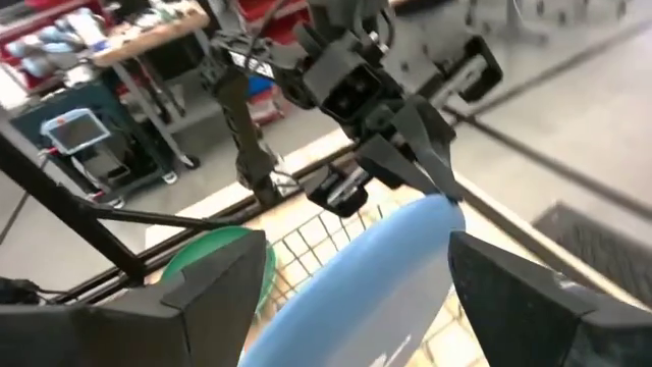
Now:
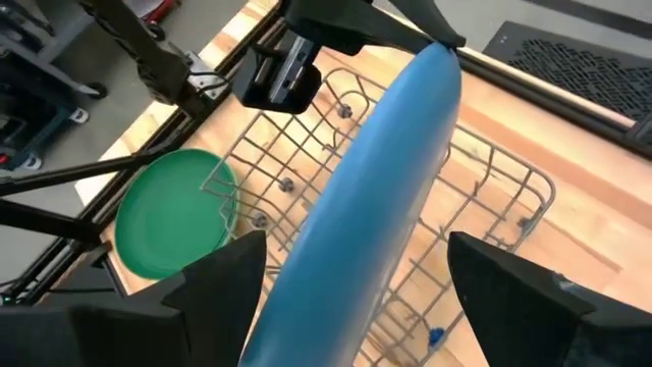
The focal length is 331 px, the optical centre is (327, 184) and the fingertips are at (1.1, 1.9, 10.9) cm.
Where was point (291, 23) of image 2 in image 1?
[358, 158]
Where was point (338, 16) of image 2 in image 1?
[386, 161]
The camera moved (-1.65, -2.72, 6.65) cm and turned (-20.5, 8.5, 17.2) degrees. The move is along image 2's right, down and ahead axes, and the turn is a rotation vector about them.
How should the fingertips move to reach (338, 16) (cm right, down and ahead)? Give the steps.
Same point in image 1: (386, 161)
Lens distortion: small
Without the rotation = (386, 161) rotated by (20.5, -8.5, -17.2) degrees = (311, 25)
Parallax in x = 311 − 338 = -27 px
Pixels from centre = 311 − 327 = -16 px
Depth = (focal length × move right − pixels from centre × move ahead) / parallax = (331 × (-1.65) − (-16) × 6.65) / (-27) = (-546.15 − (-106.4)) / (-27) = -439.75 / (-27) = 16.3 cm
Right of the camera = (x − centre x) × depth / focal length = (338 − 327) × 16.3 / 331 = 0.5 cm
Down from the camera = (y − centre y) × depth / focal length = (16 − 184) × 16.3 / 331 = -8.3 cm
Offset = (right, down, depth) − fingertips = (0.5, -8.3, 16.3) − (1.1, 1.9, 10.9) = (-0.6, -10.2, 5.4) cm
Would the fingertips close on that exact spot? no
